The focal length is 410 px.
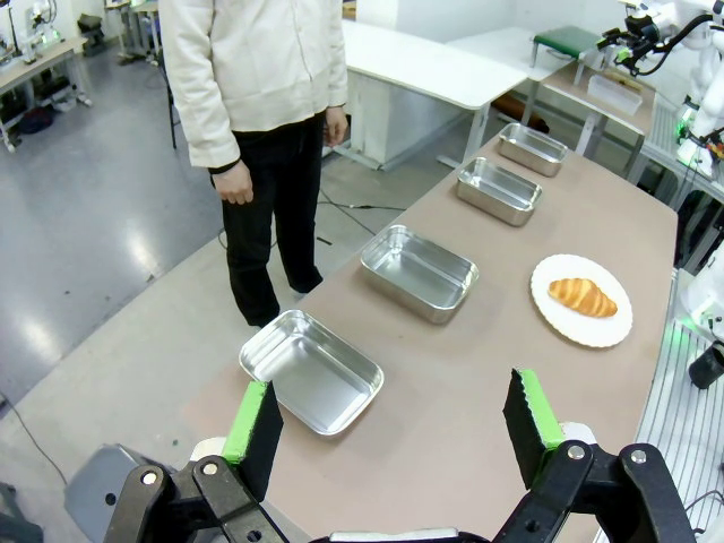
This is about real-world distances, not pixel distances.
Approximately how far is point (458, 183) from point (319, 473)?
0.647 metres

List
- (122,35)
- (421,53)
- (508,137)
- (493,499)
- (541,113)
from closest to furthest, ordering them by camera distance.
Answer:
1. (493,499)
2. (508,137)
3. (421,53)
4. (541,113)
5. (122,35)

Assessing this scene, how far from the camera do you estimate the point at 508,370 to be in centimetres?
61.3

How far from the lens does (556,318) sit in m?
0.670

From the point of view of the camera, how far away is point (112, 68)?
3873mm

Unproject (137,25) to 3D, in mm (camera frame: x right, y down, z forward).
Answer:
(-2697, -3031, 3740)

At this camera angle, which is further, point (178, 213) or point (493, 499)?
point (178, 213)

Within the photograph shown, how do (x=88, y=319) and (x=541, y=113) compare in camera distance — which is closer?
(x=88, y=319)

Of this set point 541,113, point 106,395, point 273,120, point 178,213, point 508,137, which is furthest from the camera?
point 541,113

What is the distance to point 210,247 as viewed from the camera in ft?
6.476

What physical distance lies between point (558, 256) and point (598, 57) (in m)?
1.711

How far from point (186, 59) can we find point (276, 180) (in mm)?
486

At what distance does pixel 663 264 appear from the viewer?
2.646 ft

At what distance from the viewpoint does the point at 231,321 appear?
1.693m

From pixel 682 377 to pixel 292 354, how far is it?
916 millimetres

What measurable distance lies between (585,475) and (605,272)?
0.812 metres

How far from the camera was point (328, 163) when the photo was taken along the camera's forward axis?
8.176 ft

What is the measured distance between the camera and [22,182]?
2.337 meters

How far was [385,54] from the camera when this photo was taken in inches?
60.56

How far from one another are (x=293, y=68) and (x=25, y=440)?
174.9 cm

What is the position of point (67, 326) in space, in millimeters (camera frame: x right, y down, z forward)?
(-1403, 232, 1593)

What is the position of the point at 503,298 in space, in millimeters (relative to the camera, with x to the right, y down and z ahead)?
(256, 37, 710)
